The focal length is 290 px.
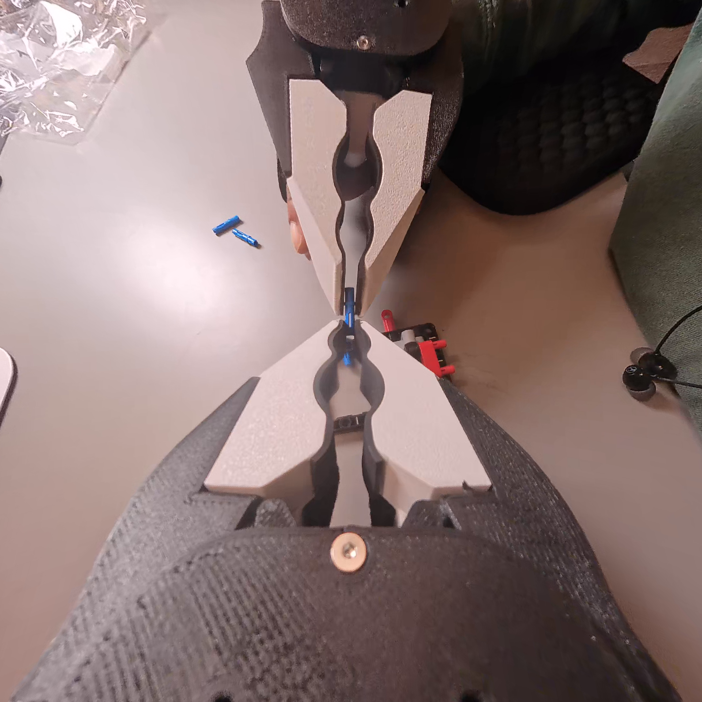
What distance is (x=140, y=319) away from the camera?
22.4cm

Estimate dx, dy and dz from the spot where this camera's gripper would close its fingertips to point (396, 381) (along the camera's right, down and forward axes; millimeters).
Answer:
(15, 24, -58)

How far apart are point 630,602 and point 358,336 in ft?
0.622

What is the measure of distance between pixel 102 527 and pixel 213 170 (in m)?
0.287

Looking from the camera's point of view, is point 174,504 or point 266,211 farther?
point 266,211

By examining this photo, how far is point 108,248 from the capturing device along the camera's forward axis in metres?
0.249

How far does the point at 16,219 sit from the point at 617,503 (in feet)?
1.658

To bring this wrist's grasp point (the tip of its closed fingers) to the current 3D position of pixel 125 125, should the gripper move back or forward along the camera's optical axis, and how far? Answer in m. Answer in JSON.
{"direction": "forward", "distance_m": 0.149}

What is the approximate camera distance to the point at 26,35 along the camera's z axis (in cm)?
31.3

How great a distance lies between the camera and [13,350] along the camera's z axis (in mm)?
223

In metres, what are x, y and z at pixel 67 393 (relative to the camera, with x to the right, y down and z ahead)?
(-0.200, 0.030, 0.208)

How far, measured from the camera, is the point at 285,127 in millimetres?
129

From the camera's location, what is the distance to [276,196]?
25.4cm

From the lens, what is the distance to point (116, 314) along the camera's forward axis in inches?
8.93

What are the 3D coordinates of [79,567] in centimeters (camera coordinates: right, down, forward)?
(-15.7, 12.5, 17.1)

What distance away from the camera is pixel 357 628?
0.138 ft

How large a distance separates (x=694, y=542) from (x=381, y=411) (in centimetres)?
20.0

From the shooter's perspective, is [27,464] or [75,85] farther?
[75,85]

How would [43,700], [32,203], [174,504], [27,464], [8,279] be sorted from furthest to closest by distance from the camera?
1. [32,203]
2. [8,279]
3. [27,464]
4. [174,504]
5. [43,700]

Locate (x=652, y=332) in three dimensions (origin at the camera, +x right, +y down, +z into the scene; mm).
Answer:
(189, -11, 184)

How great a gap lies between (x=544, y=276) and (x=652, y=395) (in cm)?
9.5

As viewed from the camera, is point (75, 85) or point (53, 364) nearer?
point (53, 364)

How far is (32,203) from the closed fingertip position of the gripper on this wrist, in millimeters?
342

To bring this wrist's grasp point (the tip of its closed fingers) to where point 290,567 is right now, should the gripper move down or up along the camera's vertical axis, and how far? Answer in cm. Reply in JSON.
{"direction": "down", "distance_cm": 5.0}

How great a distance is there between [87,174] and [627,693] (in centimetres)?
43.2

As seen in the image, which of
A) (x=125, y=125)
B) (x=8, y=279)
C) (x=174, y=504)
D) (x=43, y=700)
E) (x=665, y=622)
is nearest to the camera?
(x=43, y=700)

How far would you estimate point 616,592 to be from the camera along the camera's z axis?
0.486ft
